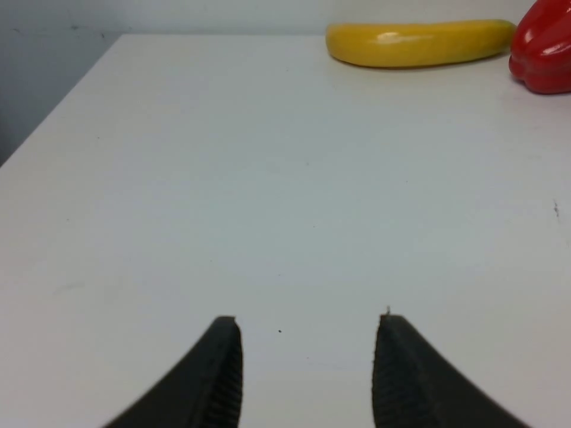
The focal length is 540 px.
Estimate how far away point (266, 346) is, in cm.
26.9
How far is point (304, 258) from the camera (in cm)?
31.4
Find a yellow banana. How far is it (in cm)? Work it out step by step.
Position in the image: (369, 45)
Opposite edges: (420, 24), (421, 66)
Size in the image = √((421 − 420)² + (66 − 24)²) = 42 px
Real size ≈ 3.5 cm
Distance = focal length × real size / size in the image = 540 × 3.5 / 42 = 45.0 cm
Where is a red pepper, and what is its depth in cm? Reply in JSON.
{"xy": [570, 45], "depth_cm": 40.2}
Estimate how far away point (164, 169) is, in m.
0.388
